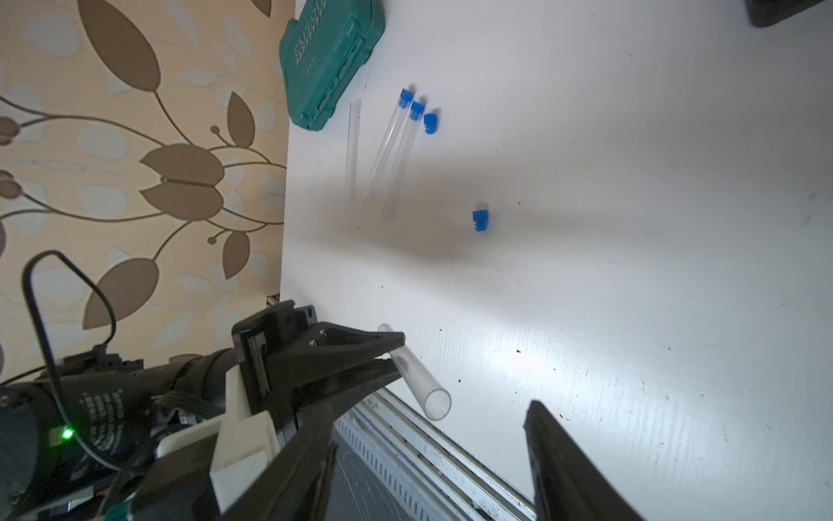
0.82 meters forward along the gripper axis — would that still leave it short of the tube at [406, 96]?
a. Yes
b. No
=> b.
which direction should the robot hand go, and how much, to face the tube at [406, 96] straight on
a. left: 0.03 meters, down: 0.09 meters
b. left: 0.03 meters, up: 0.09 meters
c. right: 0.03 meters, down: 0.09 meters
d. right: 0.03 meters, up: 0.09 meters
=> b.
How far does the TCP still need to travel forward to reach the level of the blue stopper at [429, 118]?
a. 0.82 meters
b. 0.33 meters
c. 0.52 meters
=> b.
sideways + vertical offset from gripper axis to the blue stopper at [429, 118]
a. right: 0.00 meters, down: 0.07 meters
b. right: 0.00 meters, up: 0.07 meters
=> b.
